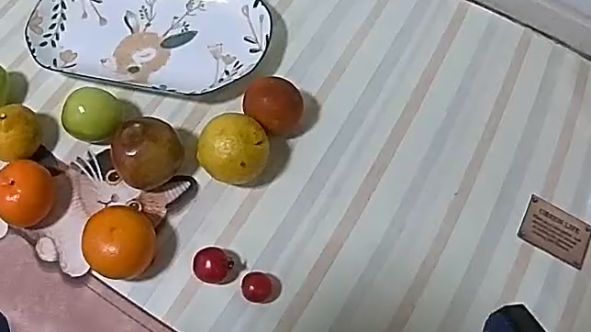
If the robot must push one through a tight opening, which is the riskier choice, the lemon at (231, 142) or the plate at (155, 30)?
1) the lemon
2) the plate
Answer: 2) the plate
Panning which way, left or right, would carry the plate at (155, 30) out of view before it ever reaches the centre?
1) right
2) left
Answer: 1) right
